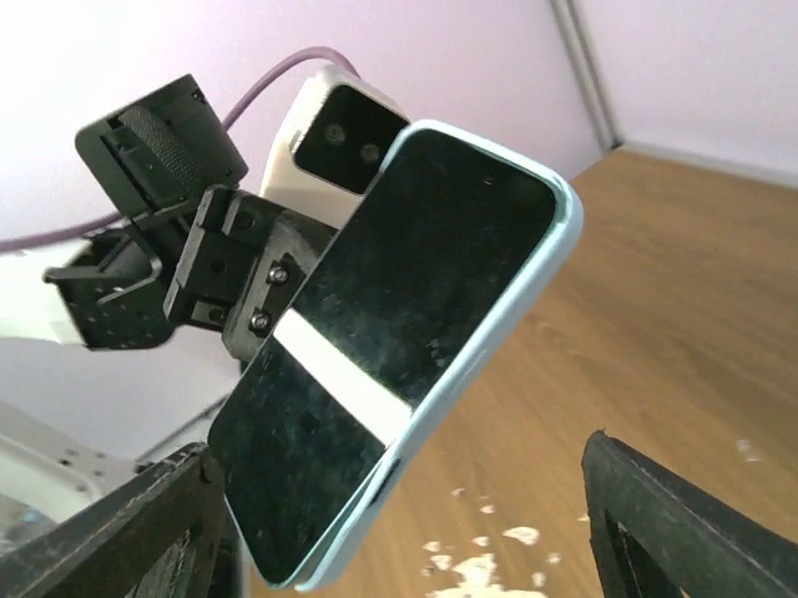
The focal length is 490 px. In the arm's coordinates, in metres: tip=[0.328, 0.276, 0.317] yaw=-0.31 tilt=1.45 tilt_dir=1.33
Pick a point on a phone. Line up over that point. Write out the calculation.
Phone: pixel (461, 229)
Spot straight below the gripper: below the image
Gap right in the image: about 0.025 m
Gap up in the image: about 0.068 m
Image right, in the arm's axes = (cos(yaw), sin(yaw)) = (cos(-0.31), sin(-0.31)) = (0.952, -0.305)
Image up, in the arm's axes = (-sin(yaw), cos(yaw)) = (0.305, 0.952)
Move = gap right * image right + gap up * image up = 0.025 * (0.952, -0.305) + 0.068 * (0.305, 0.952) = (0.045, 0.057) m
Target = tip + move = (0.328, 0.276) + (0.045, 0.057) = (0.373, 0.333) m
Length of the move = sqrt(0.045^2 + 0.057^2) = 0.073 m
Lined up before the move (within 0.02 m)? 0.073 >= 0.02, so no
